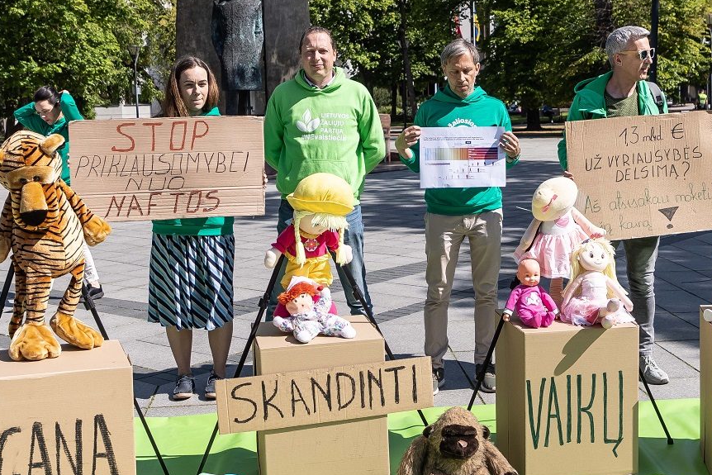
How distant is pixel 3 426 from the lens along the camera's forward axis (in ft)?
10.7

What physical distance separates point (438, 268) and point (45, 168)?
231cm

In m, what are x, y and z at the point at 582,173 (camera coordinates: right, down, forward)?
(1.13, -0.32, 4.31)

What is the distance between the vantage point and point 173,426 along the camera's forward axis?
15.0ft

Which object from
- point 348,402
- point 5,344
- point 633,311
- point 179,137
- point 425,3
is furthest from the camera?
point 425,3

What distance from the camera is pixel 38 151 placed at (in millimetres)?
3540

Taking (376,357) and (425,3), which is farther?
(425,3)

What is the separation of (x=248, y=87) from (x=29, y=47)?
20477 mm

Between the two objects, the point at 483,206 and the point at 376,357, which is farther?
the point at 483,206

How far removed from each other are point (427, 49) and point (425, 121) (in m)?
39.9

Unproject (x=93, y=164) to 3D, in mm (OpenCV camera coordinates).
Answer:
(-1290, -357, 4241)

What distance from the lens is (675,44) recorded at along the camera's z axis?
31.5m

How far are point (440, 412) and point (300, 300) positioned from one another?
1375 mm

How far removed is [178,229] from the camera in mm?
4772

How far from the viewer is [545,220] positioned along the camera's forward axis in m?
3.95

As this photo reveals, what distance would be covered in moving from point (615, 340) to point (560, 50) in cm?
2847

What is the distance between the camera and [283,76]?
58.9 ft

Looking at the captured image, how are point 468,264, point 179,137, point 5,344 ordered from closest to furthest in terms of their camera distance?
point 179,137 → point 5,344 → point 468,264

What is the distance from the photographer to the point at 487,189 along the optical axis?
4.87 meters

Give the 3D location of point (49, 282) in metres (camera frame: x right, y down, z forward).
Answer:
(-1.30, 0.19, 3.66)

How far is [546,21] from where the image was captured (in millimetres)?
31753

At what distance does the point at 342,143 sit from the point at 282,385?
5.40 feet
